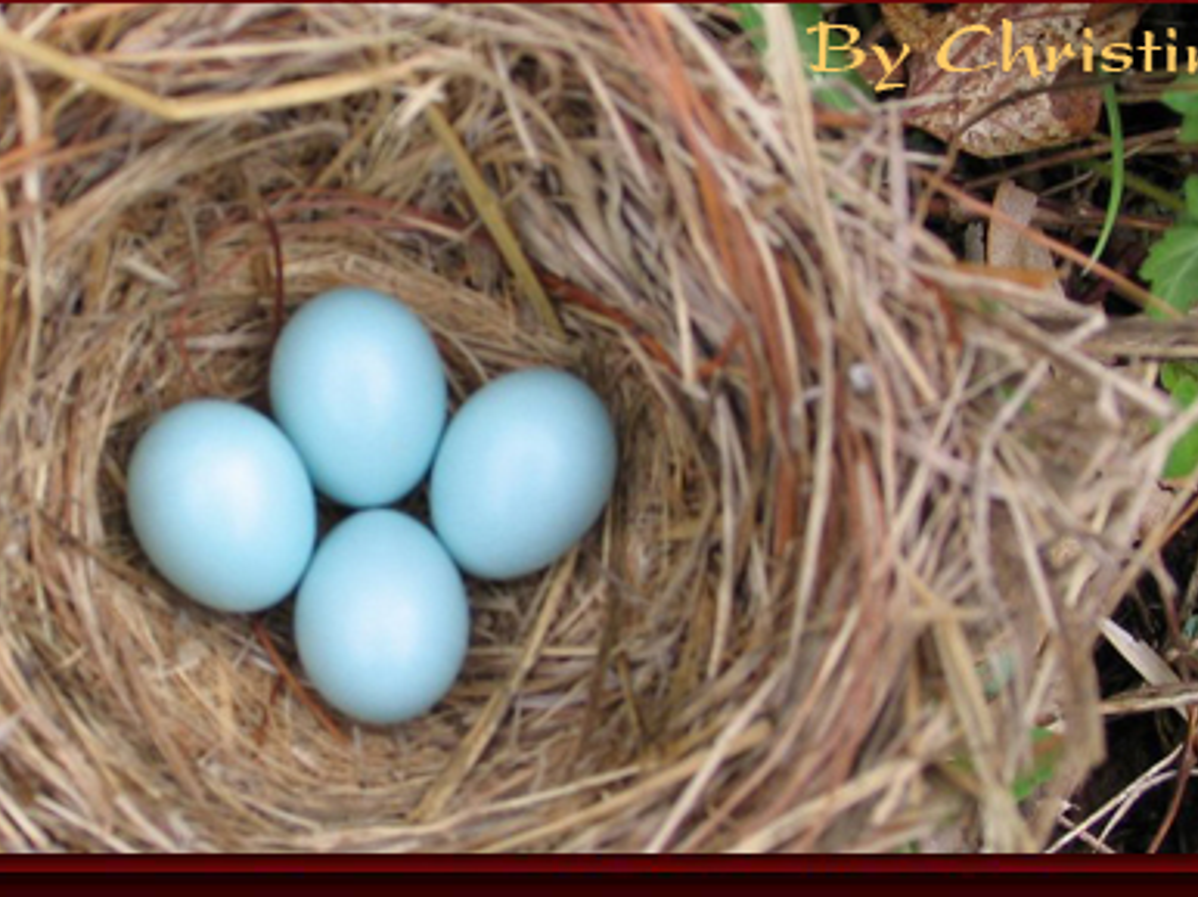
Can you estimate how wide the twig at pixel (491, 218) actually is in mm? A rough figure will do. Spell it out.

two millimetres

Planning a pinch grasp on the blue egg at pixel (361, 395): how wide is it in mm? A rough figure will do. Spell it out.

eighteen millimetres

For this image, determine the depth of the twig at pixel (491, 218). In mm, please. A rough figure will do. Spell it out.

two hundred fifty-nine millimetres

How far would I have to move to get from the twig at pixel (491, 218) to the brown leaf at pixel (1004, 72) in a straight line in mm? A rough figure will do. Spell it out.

fifty-six millimetres

